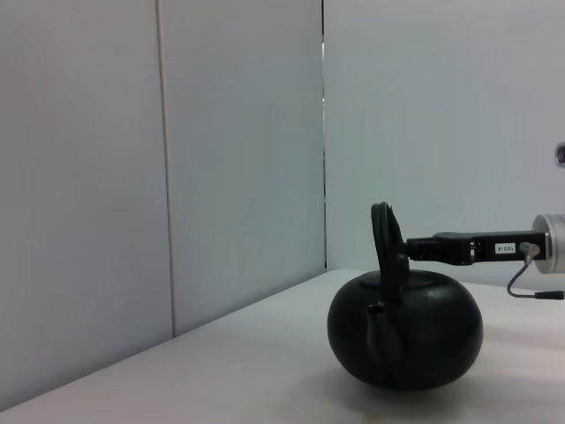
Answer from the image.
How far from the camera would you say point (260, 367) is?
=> approx. 555 millimetres
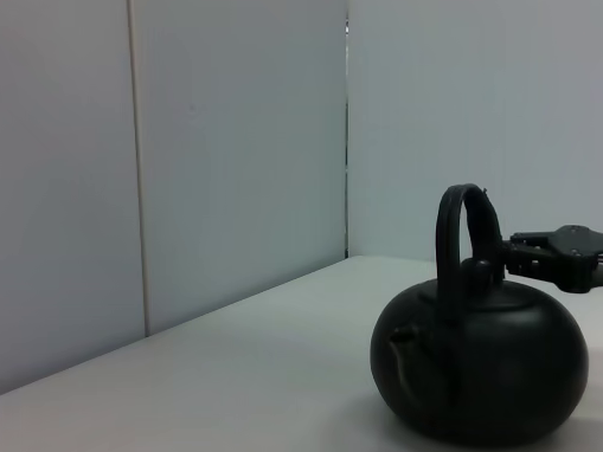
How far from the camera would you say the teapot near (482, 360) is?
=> approx. 405 millimetres
